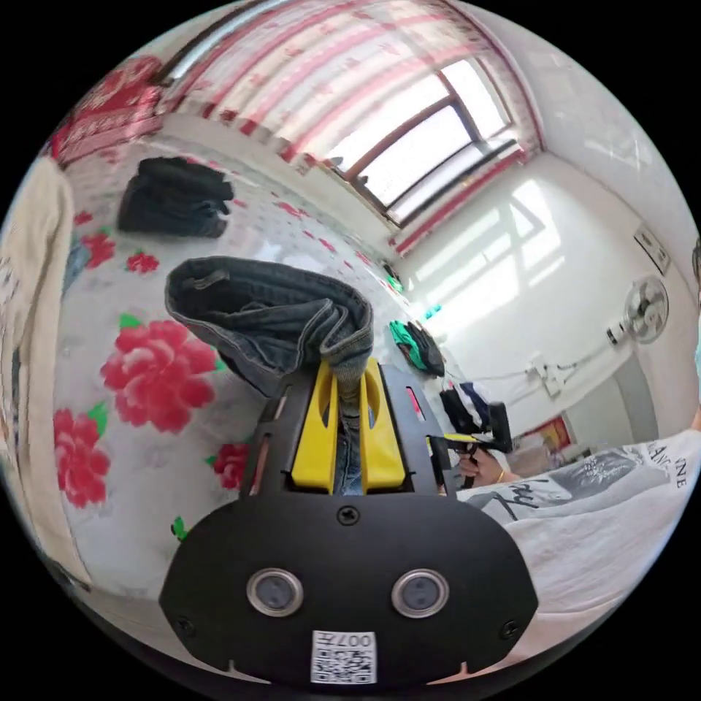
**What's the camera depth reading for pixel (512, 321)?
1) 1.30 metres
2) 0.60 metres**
1

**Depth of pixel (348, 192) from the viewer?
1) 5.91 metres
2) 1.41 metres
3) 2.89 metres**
2

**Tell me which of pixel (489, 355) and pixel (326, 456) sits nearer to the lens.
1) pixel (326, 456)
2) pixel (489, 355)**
1

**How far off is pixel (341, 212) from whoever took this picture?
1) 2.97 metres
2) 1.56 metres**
2

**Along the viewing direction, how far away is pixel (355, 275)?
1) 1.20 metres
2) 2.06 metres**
1

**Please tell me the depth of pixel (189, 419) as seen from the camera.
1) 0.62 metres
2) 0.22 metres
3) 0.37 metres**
2

